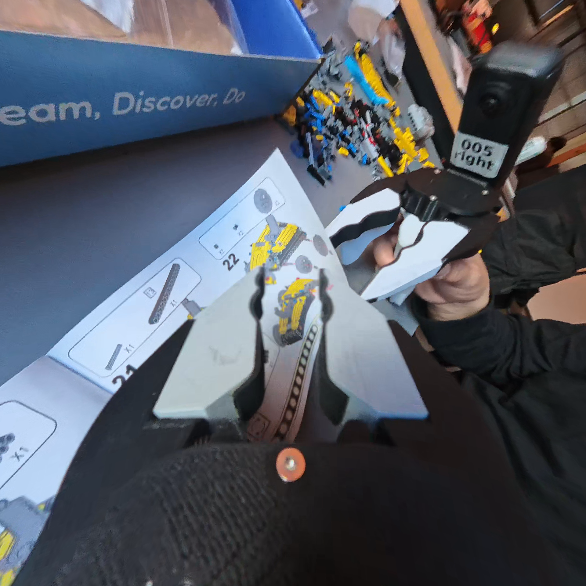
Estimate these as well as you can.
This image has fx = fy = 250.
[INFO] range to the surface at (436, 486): 4.7 centimeters
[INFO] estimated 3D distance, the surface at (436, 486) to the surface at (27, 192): 17.9 centimeters
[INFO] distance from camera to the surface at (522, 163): 242.5 centimeters
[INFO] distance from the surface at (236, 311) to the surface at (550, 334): 49.5 centimeters
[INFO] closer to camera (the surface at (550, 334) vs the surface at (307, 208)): the surface at (307, 208)
